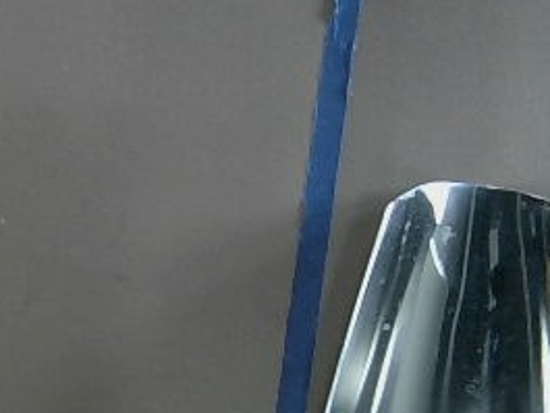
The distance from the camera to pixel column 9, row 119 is 31.5 centimetres.
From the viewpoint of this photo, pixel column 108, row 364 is 31.5 centimetres away.
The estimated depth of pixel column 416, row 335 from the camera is 31.2 centimetres.
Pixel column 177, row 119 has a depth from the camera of 32.1 centimetres.
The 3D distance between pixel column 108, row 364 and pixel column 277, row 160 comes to 8.8 centimetres.
